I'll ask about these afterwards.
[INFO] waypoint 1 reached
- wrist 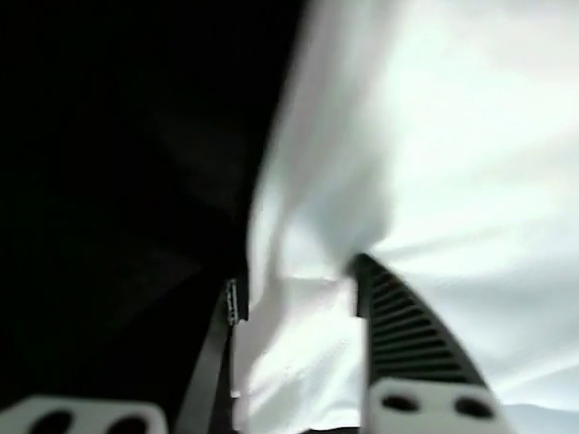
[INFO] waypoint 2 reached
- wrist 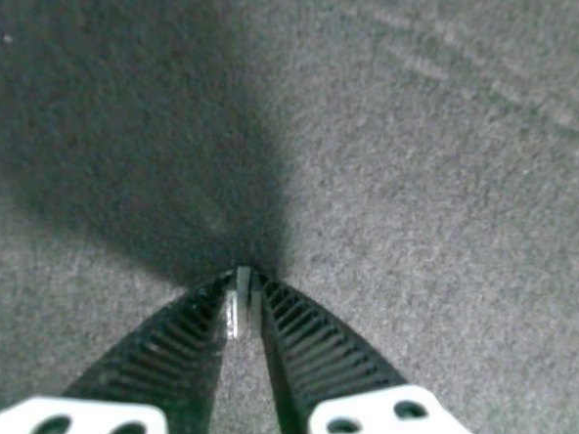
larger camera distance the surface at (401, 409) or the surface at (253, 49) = surface at (253, 49)
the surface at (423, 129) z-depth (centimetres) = 14
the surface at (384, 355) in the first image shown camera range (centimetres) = 9
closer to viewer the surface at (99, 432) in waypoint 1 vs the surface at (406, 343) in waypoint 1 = surface at (99, 432) in waypoint 1
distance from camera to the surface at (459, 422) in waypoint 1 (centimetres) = 7
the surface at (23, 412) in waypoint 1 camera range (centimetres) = 7
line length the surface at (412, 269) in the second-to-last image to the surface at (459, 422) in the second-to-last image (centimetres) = 6
